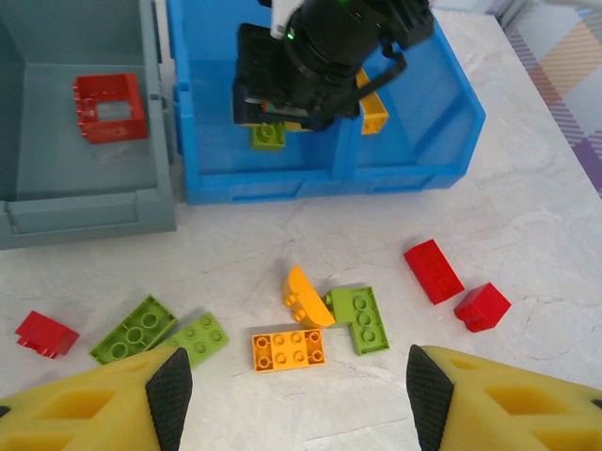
Would the red lego at 51,338 be on the left or right hand side of a person facing the camera head-on? -> right
To close the sideways distance to the green brick at 203,337, should the arm shift left or right as seen by the wrist camera? -> left
Would it be a mistake to describe the green brick at 203,337 as being to the right of the red lego at 51,338 in this photo? -> no
Suppose the lens faces north horizontally: is the blue bin at 423,149 more to the east or west of the image centre? -> east
Would the grey container at 70,188 appear on the right or left if this photo were shown unmirrored? -> left
Splitting the photo down the middle, which half would be wrong to throw away if the part of the grey container at 70,188 is needed, right or left? -> left
